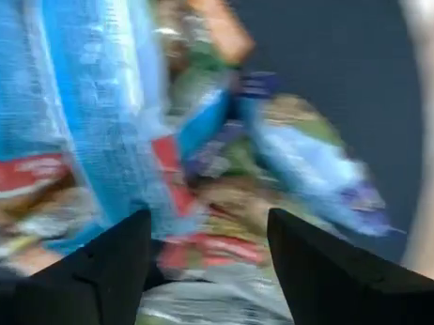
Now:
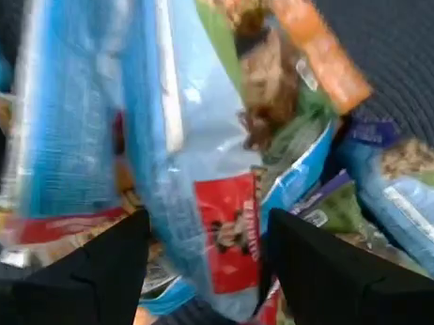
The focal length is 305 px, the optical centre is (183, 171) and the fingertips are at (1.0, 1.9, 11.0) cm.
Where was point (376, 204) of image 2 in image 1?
[264, 150]
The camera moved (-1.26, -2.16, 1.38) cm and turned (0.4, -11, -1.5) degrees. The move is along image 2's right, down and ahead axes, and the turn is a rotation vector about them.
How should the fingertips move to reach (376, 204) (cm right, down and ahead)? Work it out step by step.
In image 1: (264, 150)
Lens distortion: small
With the camera's turn undone = (264, 150) rotated by (-0.4, 11, 1.5) degrees = (331, 154)
Shift in y = 154 - 204 = -50 px
Pixels from centre = 154 - 171 = -17 px
Depth = (focal length · move down - pixels from centre · move ahead) / shift = (305 · (-2.16) - (-17) · 1.38) / (-50) = (-658.8 - (-23.46)) / (-50) = -635.34 / (-50) = 12.7 cm
Right of the camera = (x - centre x) · depth / focal length = (376 - 183) · 12.7 / 305 = 8.0 cm
Down from the camera = (y - centre y) · depth / focal length = (204 - 171) · 12.7 / 305 = 1.4 cm
Offset = (right, down, depth) - fingertips = (8.0, 1.4, 12.7) - (1.0, 1.9, 11.0) = (7.0, -0.5, 1.7) cm
Between the fingers? no
